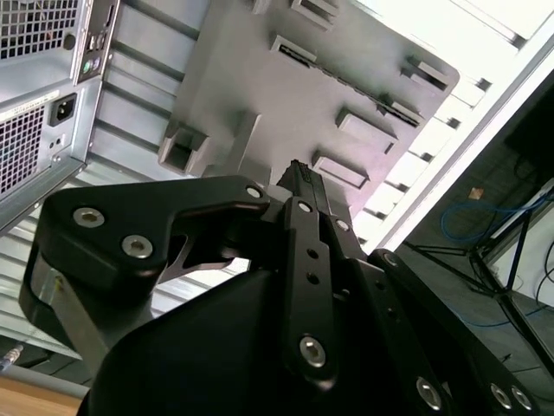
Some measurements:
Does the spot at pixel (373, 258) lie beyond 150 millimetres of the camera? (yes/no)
no

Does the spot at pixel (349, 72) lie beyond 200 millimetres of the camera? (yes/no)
yes

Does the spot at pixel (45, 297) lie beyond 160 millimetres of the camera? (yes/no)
no

